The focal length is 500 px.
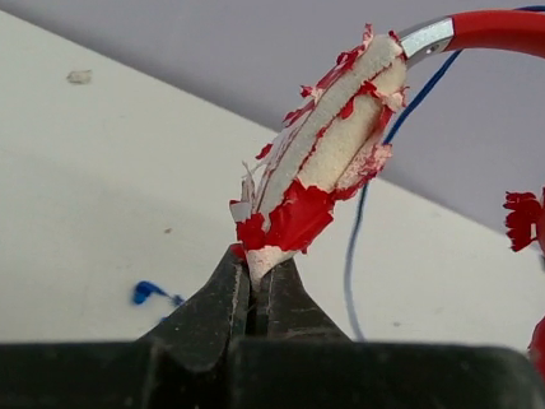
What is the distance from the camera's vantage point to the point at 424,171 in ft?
2.283

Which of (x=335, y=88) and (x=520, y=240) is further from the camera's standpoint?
(x=520, y=240)

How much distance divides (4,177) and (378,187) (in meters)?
0.451

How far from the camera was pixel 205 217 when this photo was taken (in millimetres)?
546

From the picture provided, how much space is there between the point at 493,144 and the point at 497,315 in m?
0.222

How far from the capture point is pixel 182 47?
23.77 inches

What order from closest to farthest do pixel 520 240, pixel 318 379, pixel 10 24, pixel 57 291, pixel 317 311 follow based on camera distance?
pixel 318 379 → pixel 317 311 → pixel 520 240 → pixel 57 291 → pixel 10 24

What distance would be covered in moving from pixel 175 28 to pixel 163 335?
0.558m

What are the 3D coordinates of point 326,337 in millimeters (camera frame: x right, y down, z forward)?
(9, 22, 81)

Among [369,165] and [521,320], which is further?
[521,320]

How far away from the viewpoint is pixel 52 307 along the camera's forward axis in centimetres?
43.4

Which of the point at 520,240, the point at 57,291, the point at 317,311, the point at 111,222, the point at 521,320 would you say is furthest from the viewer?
the point at 521,320

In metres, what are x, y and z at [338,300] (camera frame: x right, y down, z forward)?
(0.074, 0.107, 0.558)

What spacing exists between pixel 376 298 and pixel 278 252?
1.574 ft

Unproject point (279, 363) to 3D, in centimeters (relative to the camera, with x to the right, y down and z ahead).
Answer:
(0.0, 1.1, 3.4)

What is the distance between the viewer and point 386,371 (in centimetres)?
3.3

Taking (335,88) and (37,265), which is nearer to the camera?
(335,88)

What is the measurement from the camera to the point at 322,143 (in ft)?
0.402

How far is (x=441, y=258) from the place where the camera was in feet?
2.158

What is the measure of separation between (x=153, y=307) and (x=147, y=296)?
1.2 cm

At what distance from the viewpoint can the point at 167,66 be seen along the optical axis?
630mm

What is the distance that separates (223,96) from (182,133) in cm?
8.8

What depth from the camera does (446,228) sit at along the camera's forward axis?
69.5 cm
